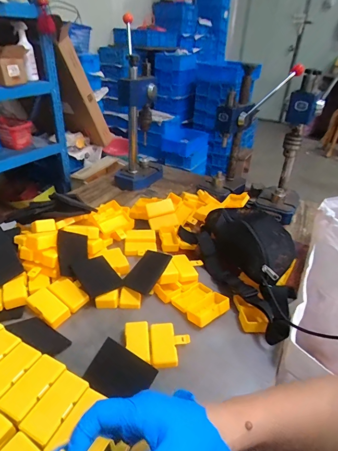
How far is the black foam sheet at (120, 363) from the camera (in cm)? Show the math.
Opposite edges: (96, 354), (148, 388)
Physical size ~ 9.6 cm
Apparent size = sqrt((148 - 96)**2 + (388 - 354)**2) = 62 px
Focal length ~ 300 px
Depth = focal length * physical size / apparent size = 300 * 9.6 / 62 = 46.5 cm
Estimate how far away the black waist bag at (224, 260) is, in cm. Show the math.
Opposite edges: (179, 226), (279, 342)
Physical size ~ 35.6 cm
Apparent size = sqrt((279 - 179)**2 + (342 - 226)**2) = 153 px
Depth = focal length * physical size / apparent size = 300 * 35.6 / 153 = 69.8 cm
